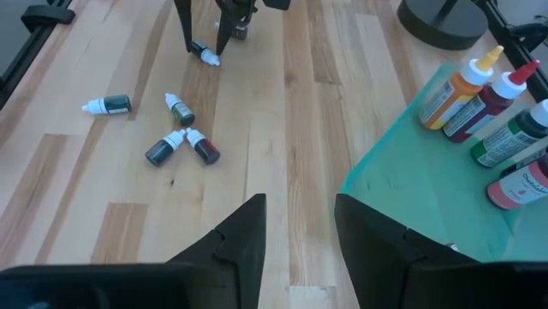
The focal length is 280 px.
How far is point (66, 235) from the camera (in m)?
0.250
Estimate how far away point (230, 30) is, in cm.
35.1
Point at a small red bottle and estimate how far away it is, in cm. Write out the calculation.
Location: (493, 99)
Edges: (484, 87), (502, 110)
Span in the image = sqrt((502 - 484)**2 + (110 - 87)**2) = 29 px
Physical span ~ 3.2 cm
Distance = focal length * physical span / span in the image = 280 * 3.2 / 29 = 30.9 cm
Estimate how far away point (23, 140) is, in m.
0.290
